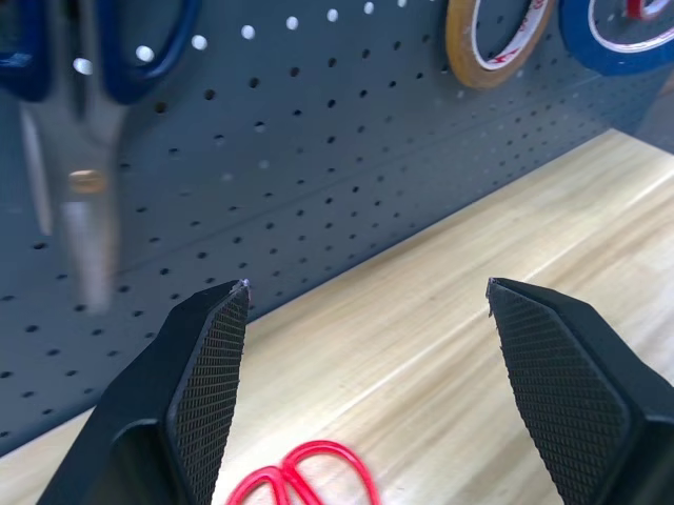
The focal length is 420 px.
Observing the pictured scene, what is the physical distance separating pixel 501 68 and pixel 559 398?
0.945 ft

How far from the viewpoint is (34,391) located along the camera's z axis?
9.77 inches

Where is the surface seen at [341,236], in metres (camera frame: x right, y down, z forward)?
(0.004, -0.014, 0.336)

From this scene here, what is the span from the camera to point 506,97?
354 millimetres

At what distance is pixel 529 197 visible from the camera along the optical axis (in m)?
0.44

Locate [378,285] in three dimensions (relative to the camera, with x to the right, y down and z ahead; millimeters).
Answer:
(35, 27, 355)

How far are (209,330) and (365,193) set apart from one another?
25.5cm

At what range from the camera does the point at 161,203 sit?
21.8 centimetres

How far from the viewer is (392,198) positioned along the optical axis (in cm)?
34.6

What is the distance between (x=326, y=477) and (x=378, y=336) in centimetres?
10.7

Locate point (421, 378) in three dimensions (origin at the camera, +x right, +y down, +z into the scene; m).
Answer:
(0.061, 0.089, 0.298)

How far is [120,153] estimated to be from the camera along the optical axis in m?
0.19

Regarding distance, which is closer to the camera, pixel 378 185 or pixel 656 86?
pixel 378 185

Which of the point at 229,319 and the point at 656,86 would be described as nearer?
the point at 229,319

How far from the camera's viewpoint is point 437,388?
293mm

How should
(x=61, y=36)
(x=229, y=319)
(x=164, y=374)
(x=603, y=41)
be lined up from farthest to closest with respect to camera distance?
(x=603, y=41) > (x=61, y=36) > (x=229, y=319) > (x=164, y=374)

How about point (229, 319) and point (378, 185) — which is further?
point (378, 185)

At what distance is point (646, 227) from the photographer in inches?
16.14

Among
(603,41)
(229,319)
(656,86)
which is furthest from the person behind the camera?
(656,86)

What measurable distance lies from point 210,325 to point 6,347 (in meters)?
0.21

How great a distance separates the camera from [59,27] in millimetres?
128

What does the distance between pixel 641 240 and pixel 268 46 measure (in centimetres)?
39.3

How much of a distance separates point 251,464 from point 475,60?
11.89 inches
